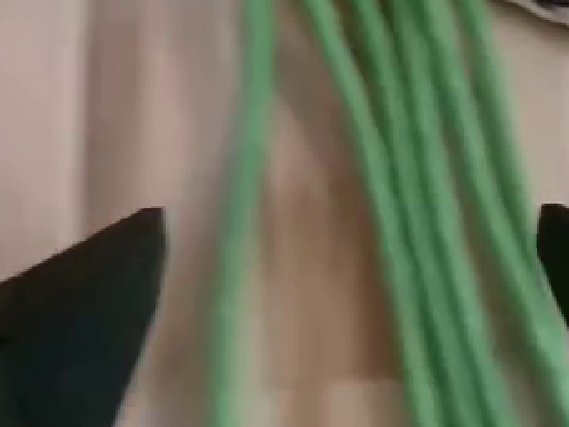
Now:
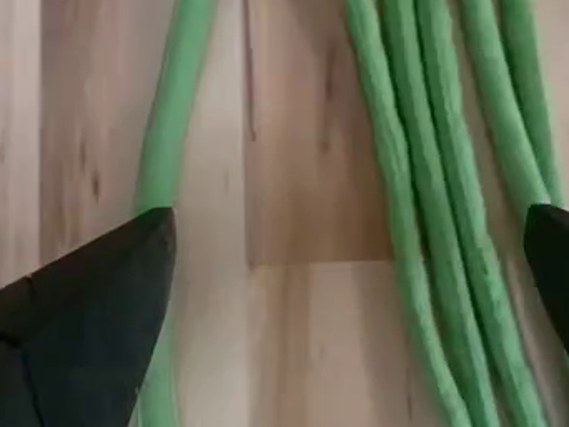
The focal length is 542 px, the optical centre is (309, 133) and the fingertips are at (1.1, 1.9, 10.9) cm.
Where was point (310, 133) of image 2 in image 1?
[322, 264]
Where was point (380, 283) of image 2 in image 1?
[387, 400]
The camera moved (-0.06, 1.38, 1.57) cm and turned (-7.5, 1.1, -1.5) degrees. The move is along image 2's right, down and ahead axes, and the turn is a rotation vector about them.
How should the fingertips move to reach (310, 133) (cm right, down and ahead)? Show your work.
Same point in image 1: (322, 264)
Lens distortion: small
Without the rotation = (322, 264) rotated by (7.5, -1.1, 1.5) degrees = (309, 191)
Parallax in y = 191 - 133 = 58 px
Pixels from centre = 191 - 133 = 58 px
Depth = (focal length * move down - pixels from centre * move ahead) / parallax = (542 * 1.38 - 58 * 1.57) / 58 = (747.96 - 91.06) / 58 = 656.9 / 58 = 11.3 cm
Right of the camera = (x - centre x) * depth / focal length = (310 - 309) * 11.3 / 542 = 0.0 cm
Down from the camera = (y - centre y) * depth / focal length = (133 - 133) * 11.3 / 542 = 0.0 cm
From the fingertips = (right, down, depth) - fingertips = (0.0, 0.0, 11.3) - (1.1, 1.9, 10.9) = (-1.1, -1.9, 0.4) cm
Is that point where the fingertips would close? maybe
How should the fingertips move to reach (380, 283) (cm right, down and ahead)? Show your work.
Same point in image 1: (387, 400)
Lens distortion: small, but the point shifts too little to triangulate reliably
Depth by eye ≈ 12.1 cm
Right of the camera = (x - centre x) * depth / focal length = (380 - 309) * 12.1 / 542 = 1.6 cm
Down from the camera = (y - centre y) * depth / focal length = (283 - 133) * 12.1 / 542 = 3.3 cm
From the fingertips = (right, down, depth) - fingertips = (1.6, 3.3, 12.1) - (1.1, 1.9, 10.9) = (0.5, 1.4, 1.2) cm
Is that point where the fingertips would close? no
